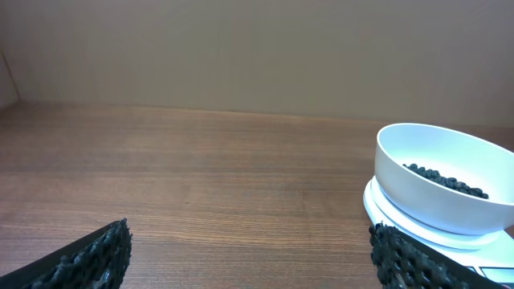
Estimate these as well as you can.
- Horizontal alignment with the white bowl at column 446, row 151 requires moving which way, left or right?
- Right.
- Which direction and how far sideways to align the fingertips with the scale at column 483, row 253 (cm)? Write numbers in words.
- Right: twenty-four centimetres.
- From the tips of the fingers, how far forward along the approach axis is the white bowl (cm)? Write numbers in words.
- Twenty-five centimetres.
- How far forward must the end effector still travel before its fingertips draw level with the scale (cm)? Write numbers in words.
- Thirteen centimetres.
